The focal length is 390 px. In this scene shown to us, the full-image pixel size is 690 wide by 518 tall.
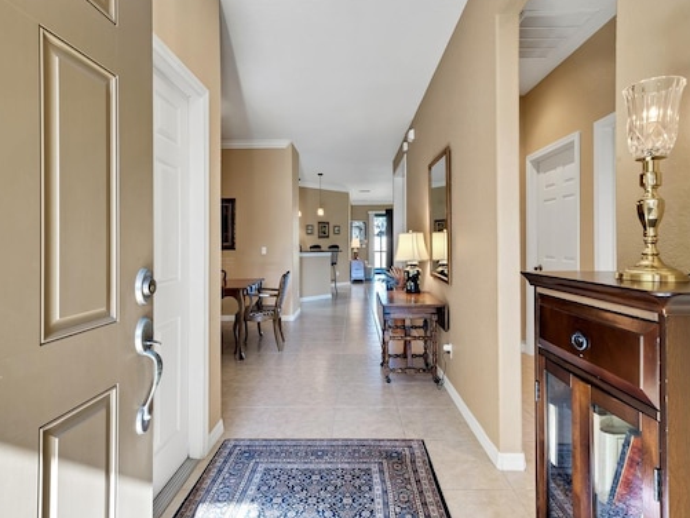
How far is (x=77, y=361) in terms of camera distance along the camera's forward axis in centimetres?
71

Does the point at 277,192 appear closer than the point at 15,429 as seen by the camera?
No

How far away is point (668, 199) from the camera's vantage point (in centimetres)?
105

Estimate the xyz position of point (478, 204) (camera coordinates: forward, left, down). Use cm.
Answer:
(245, -84, -35)

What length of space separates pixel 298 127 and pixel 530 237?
3.27 meters

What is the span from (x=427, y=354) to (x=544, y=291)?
269cm

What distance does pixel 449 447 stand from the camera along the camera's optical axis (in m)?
2.36

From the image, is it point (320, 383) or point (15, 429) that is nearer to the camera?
point (15, 429)

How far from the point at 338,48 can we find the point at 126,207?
9.11 ft

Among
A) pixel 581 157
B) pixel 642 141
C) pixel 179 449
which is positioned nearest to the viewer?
pixel 642 141

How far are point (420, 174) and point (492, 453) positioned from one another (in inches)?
123

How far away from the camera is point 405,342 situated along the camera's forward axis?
12.6 feet

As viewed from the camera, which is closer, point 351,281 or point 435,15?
point 435,15

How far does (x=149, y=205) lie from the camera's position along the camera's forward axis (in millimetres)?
982

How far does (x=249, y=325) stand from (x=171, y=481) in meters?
4.15

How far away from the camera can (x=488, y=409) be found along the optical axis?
231cm

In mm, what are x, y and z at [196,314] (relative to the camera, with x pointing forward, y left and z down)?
(2170, 846, 315)

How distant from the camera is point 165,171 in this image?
189 centimetres

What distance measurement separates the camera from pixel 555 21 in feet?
8.94

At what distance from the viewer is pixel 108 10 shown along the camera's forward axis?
80cm

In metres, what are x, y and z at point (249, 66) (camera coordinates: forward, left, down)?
(3.39, 0.85, -1.72)

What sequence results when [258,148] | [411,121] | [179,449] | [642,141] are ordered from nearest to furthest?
[642,141] → [179,449] → [411,121] → [258,148]

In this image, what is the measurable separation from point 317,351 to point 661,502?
154 inches
